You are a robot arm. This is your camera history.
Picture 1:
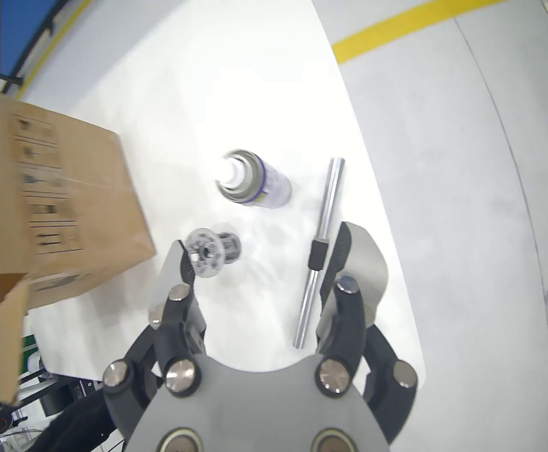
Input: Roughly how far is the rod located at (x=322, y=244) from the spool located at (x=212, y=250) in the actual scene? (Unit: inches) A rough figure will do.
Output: 5 inches
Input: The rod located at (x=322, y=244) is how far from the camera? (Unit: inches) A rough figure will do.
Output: 9 inches
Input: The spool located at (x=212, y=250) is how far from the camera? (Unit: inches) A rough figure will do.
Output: 9 inches
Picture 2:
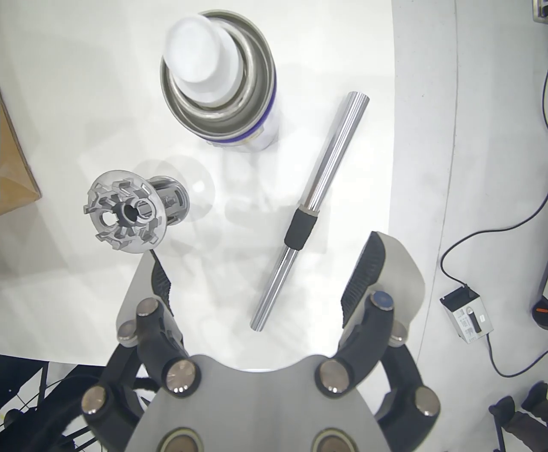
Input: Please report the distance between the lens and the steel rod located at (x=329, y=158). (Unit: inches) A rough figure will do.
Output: 6 inches
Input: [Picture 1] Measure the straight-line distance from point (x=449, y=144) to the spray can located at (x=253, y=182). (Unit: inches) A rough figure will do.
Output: 34 inches
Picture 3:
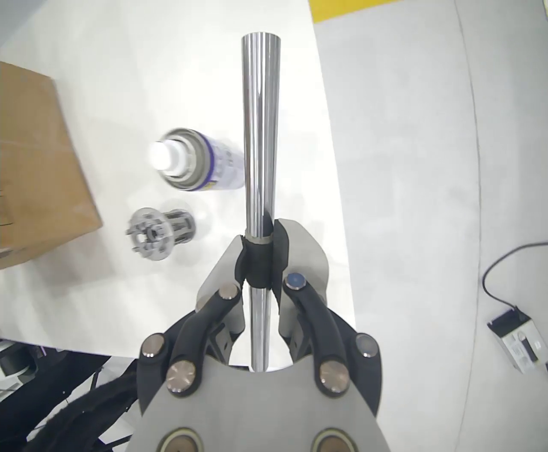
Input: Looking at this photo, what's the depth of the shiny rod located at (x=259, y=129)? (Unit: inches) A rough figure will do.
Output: 4 inches
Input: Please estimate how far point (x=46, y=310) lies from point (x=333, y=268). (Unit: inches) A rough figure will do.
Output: 23 inches
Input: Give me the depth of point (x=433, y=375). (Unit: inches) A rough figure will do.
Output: 32 inches
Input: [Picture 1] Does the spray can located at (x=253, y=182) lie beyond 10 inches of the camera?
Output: no
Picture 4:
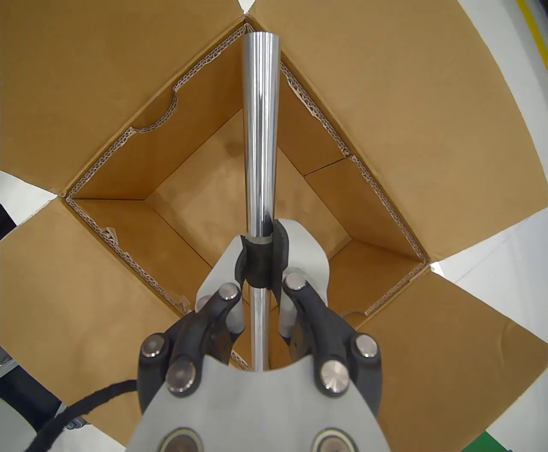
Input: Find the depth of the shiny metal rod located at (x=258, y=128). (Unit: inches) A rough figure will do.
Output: 4 inches
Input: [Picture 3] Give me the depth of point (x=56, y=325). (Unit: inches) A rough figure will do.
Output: 17 inches
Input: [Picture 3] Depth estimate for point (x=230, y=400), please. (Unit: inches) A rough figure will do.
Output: 2 inches
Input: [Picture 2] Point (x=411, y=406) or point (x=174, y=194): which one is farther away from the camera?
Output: point (x=174, y=194)
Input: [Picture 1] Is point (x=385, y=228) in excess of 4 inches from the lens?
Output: yes
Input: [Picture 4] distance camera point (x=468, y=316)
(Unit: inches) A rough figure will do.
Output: 7 inches
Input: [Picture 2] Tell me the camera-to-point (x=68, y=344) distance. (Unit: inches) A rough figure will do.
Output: 11 inches
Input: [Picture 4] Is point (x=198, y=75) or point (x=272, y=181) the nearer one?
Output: point (x=272, y=181)
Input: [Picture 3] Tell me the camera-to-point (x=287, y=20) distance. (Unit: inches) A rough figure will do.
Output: 7 inches
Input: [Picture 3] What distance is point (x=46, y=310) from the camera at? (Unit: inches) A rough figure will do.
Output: 17 inches
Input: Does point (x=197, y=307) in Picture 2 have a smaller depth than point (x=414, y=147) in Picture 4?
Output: no
